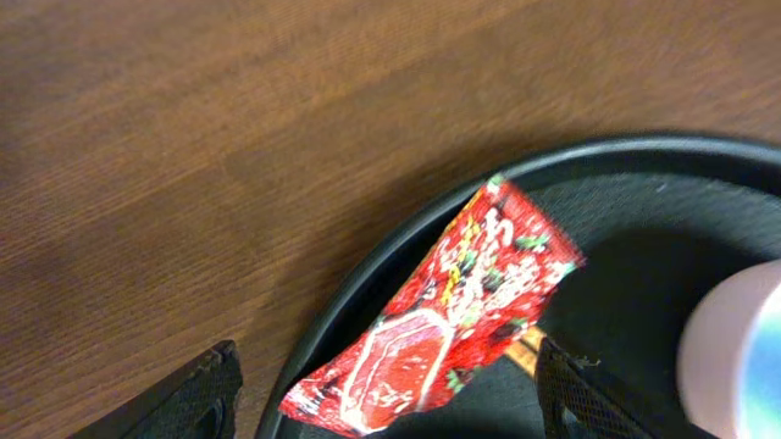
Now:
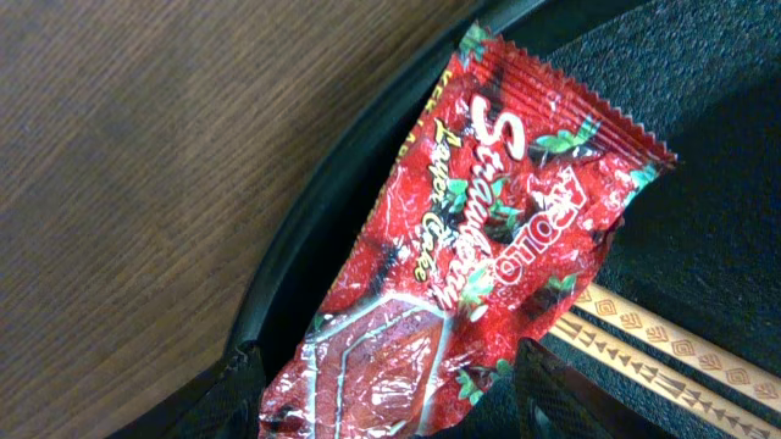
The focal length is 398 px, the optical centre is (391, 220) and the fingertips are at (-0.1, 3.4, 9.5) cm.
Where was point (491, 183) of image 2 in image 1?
[490, 256]
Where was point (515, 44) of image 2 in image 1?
[517, 186]
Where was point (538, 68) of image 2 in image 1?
[524, 202]
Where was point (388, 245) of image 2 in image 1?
[429, 281]
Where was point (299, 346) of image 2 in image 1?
[363, 334]
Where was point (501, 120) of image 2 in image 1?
[502, 223]
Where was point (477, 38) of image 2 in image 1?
[498, 179]
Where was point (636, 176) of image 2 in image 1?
[565, 266]
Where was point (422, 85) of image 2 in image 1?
[465, 194]
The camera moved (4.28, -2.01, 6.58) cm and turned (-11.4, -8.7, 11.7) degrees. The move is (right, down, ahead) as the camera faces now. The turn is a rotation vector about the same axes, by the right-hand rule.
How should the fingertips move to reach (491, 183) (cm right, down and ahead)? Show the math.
Match in image 1: (490, 256)
Lens distortion: small
With the camera's turn undone = (490, 256) rotated by (11.4, 8.7, -11.7) degrees = (555, 148)
Disparity in x = 555 - 491 = 64 px
Pixels from centre = 555 - 391 = 164 px
Depth = (focal length × move right - pixels from centre × move ahead) / disparity = (398 × 4.28 - 164 × 6.58) / 64 = (1703.44 - 1079.12) / 64 = 624.32 / 64 = 9.8 cm
Right of the camera = (x - centre x) × depth / focal length = (491 - 391) × 9.8 / 398 = 2.5 cm
Down from the camera = (y - centre y) × depth / focal length = (183 - 220) × 9.8 / 398 = -0.9 cm
From the fingertips = (right, down, depth) - fingertips = (2.5, -0.9, 9.8) - (-0.1, 3.4, 9.5) = (2.6, -4.3, 0.3) cm
Between the fingers? no
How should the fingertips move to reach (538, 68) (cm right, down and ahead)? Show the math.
Match in image 1: (524, 202)
Lens distortion: small
With the camera's turn undone = (524, 202) rotated by (11.4, 8.7, -11.7) degrees = (586, 81)
Disparity in x = 586 - 538 = 48 px
Pixels from centre = 586 - 391 = 195 px
Depth = (focal length × move right - pixels from centre × move ahead) / disparity = (398 × 4.28 - 195 × 6.58) / 48 = (1703.44 - 1283.1) / 48 = 420.34 / 48 = 8.8 cm
Right of the camera = (x - centre x) × depth / focal length = (538 - 391) × 8.8 / 398 = 3.3 cm
Down from the camera = (y - centre y) × depth / focal length = (68 - 220) × 8.8 / 398 = -3.4 cm
From the fingertips = (right, down, depth) - fingertips = (3.3, -3.4, 8.8) - (-0.1, 3.4, 9.5) = (3.4, -6.8, -0.7) cm
Between the fingers? no
